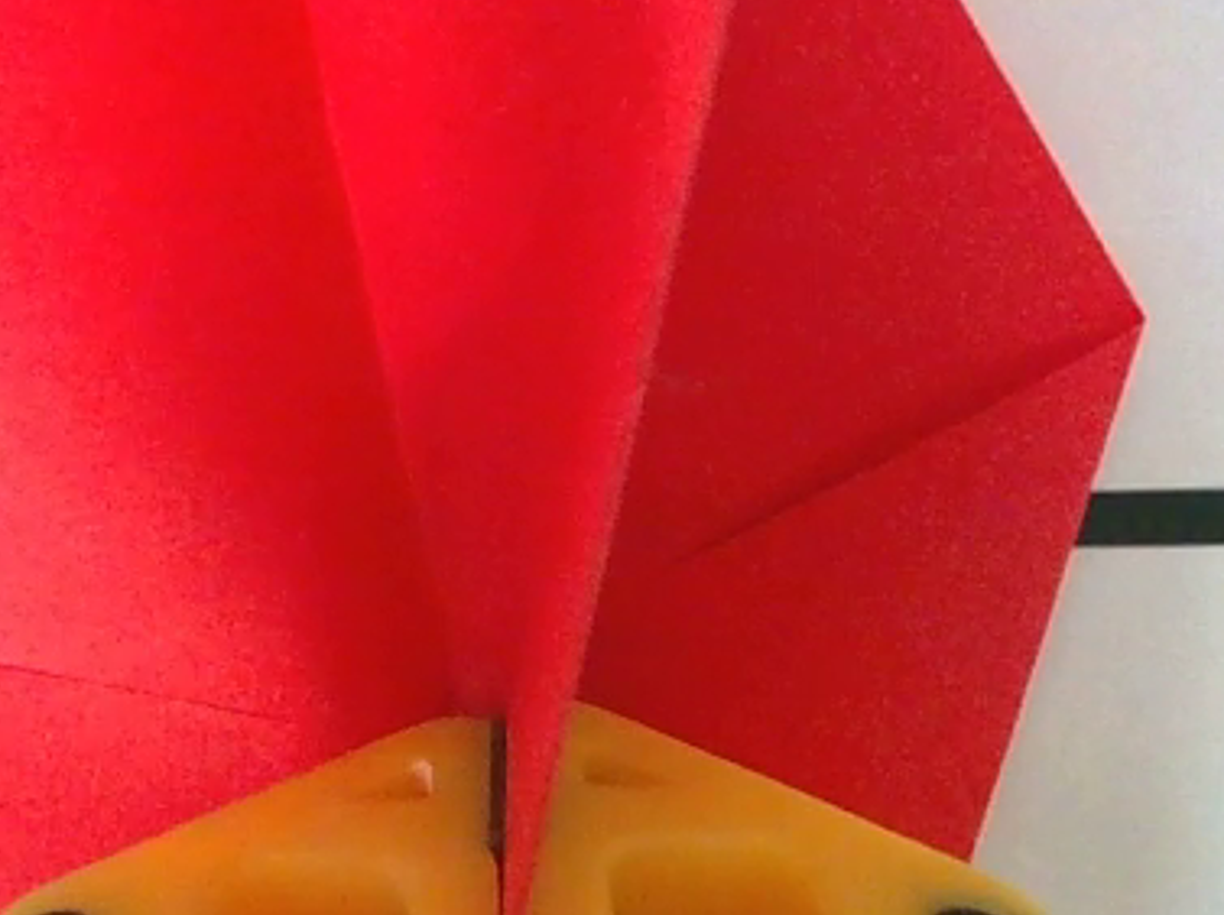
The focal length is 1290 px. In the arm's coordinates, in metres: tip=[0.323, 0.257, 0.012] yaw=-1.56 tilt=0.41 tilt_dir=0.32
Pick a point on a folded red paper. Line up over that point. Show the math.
Folded red paper: pixel (254, 98)
Spot straight below the gripper: (512, 761)
Gap right in the picture ~ -0.018 m
Gap up in the picture ~ 0.050 m
Picture right, in the arm's axes = (cos(yaw), sin(yaw)) = (cos(-1.56), sin(-1.56)) = (0.011, -1.000)
Picture up, in the arm's axes = (-sin(yaw), cos(yaw)) = (1.000, 0.011)
Move = gap right * picture right + gap up * picture up = -0.018 * (0.011, -1.000) + 0.050 * (1.000, 0.011) = (0.050, 0.019) m
Goal = tip + move = (0.323, 0.257) + (0.050, 0.019) = (0.373, 0.276) m
Length of the move = sqrt(0.050**2 + 0.019**2) = 0.053 m
Lined up before the move (within 0.02 m)? 0.053 >= 0.02, so no
